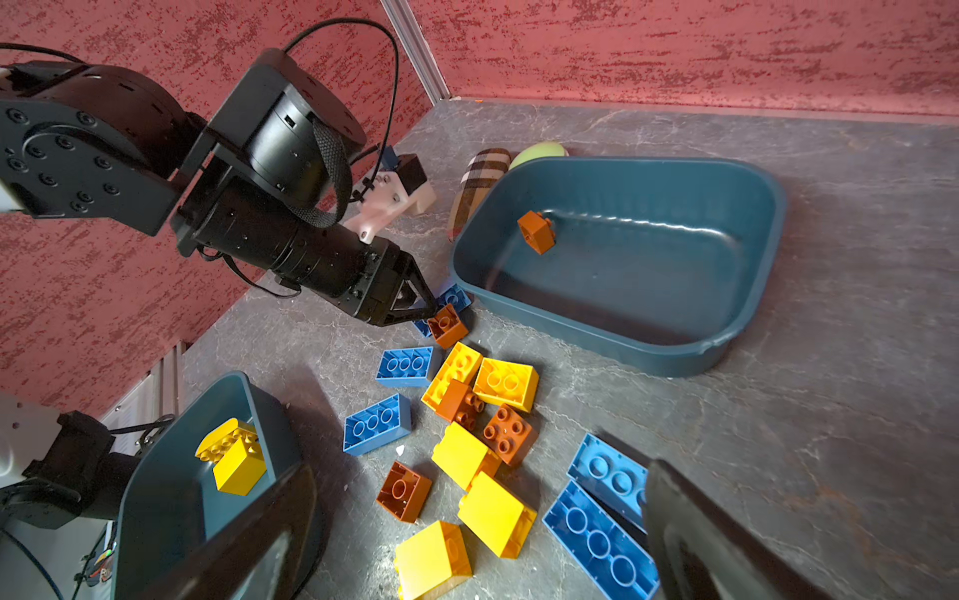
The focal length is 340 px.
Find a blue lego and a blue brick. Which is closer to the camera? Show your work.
Blue lego: at (411, 365), depth ≈ 33.9 cm
Blue brick: at (607, 553), depth ≈ 19.5 cm
Compare the depths: 19.5 < 33.9
Closer: blue brick
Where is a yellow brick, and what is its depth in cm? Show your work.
Location: (431, 563)
Opposite edges: (397, 570), (465, 552)
Apparent span = √((465 − 397)² + (570 − 552)²) = 70 px
Real span ≈ 4.8 cm
Distance = focal length × real span / apparent span = 340 × 4.8 / 70 = 23.3 cm
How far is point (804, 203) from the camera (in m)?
0.277
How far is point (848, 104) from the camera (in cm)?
32.1
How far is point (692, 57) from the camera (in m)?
0.384
